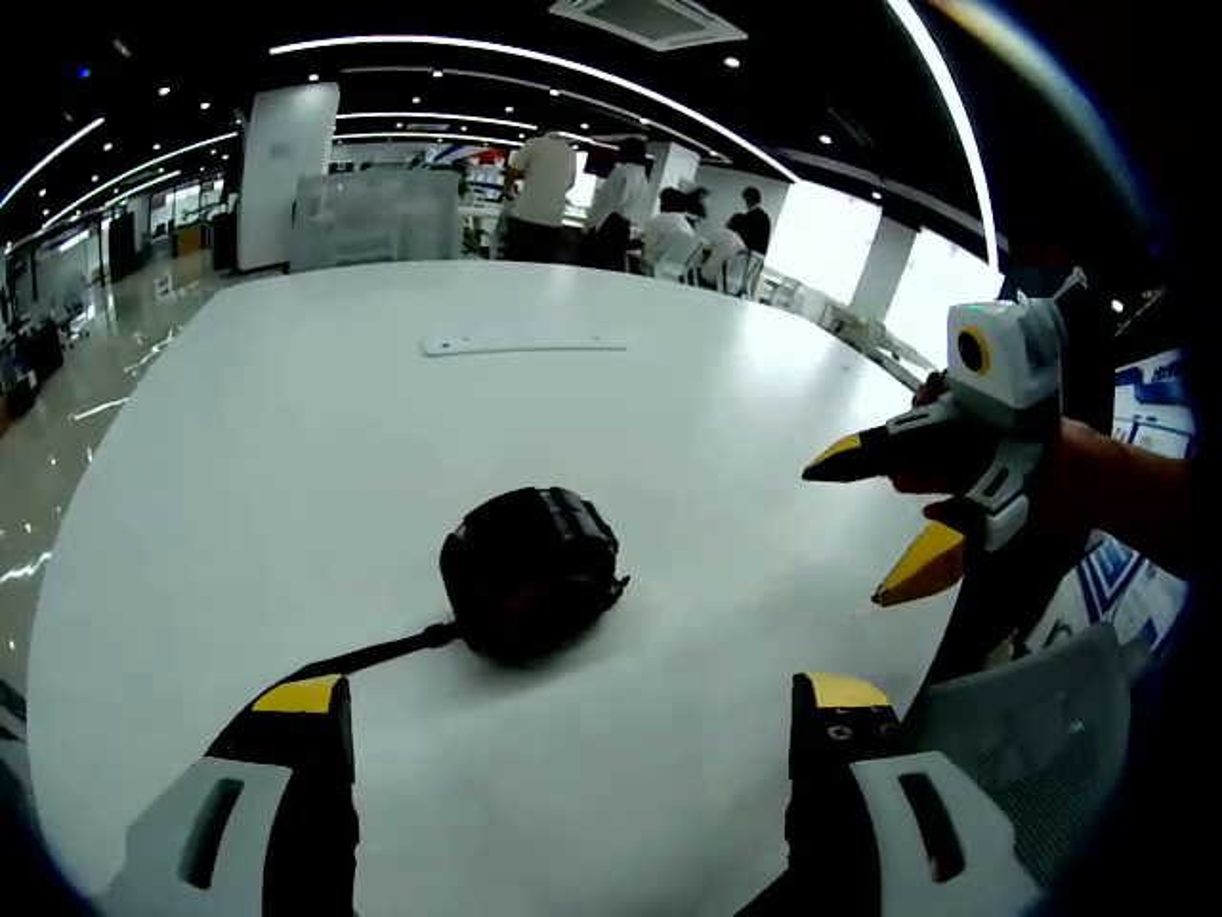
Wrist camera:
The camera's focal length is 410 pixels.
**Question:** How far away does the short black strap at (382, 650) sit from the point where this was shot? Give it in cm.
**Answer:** About 18.3cm from the camera.

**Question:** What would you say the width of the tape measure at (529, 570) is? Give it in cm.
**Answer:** I'd estimate 8.7cm.

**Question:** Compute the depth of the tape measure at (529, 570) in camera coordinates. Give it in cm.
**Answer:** It's about 17.3cm away.

